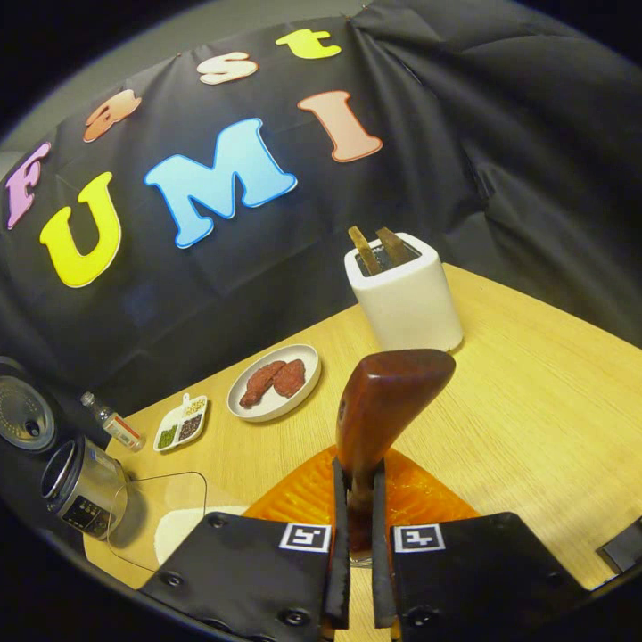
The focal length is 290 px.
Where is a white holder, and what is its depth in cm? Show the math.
Position in the image: (407, 294)
Edges: (364, 314), (448, 282)
Apparent size = sqrt((448 - 364)^2 + (314 - 282)^2) = 90 px
Actual size: about 11.7 cm
Distance = focal length * actual size / apparent size = 290 * 11.7 / 90 = 37.7 cm
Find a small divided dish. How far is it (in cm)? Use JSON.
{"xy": [180, 425], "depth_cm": 50.0}
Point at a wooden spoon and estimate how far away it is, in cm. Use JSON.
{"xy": [382, 415], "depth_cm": 8.6}
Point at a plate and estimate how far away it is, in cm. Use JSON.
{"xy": [274, 382], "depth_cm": 50.0}
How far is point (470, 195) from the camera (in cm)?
76.5
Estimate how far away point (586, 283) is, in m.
0.59
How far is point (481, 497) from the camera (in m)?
0.20
